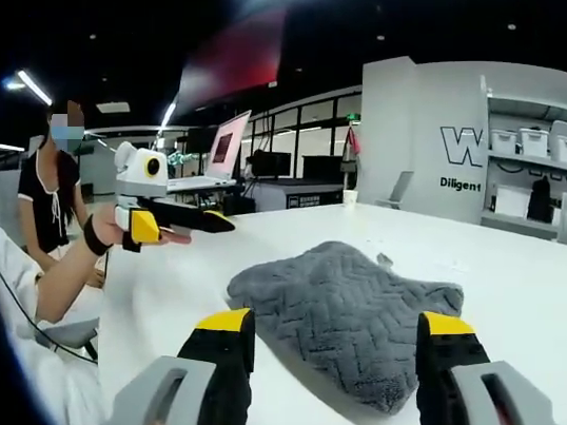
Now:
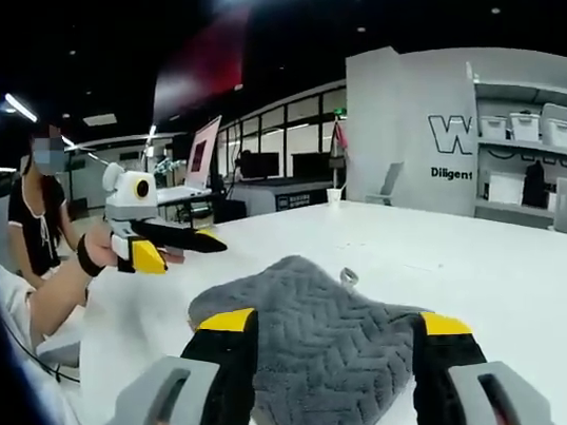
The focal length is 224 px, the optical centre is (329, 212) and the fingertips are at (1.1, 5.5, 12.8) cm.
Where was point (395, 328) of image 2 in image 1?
[432, 300]
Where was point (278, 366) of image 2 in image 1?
[343, 326]
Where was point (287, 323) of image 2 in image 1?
[342, 292]
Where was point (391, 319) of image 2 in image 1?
[427, 292]
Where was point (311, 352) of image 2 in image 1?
[367, 316]
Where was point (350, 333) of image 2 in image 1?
[395, 302]
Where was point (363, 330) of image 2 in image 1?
[404, 301]
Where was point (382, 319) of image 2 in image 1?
[419, 292]
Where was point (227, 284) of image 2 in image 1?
[267, 264]
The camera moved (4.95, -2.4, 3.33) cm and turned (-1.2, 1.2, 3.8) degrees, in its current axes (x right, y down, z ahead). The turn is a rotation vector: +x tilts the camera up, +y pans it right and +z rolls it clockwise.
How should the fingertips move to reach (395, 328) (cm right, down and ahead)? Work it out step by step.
Same point in image 1: (432, 300)
Lens distortion: too large to triangulate
Depth ≈ 17.6 cm
Right of the camera ≈ 5.9 cm
Down from the camera ≈ 10.4 cm
Offset = (right, down, depth) − fingertips = (5.9, 10.4, 17.6) − (1.1, 5.5, 12.8) = (4.8, 4.9, 4.8) cm
Between the fingers? no
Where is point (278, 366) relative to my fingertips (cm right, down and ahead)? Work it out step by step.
Same point in image 1: (343, 326)
Lens distortion: too large to triangulate
Depth ≈ 13.3 cm
Right of the camera ≈ -3.8 cm
Down from the camera ≈ 11.3 cm
Offset = (right, down, depth) − fingertips = (-3.8, 11.3, 13.3) − (1.1, 5.5, 12.8) = (-4.9, 5.8, 0.5) cm
Between the fingers? no
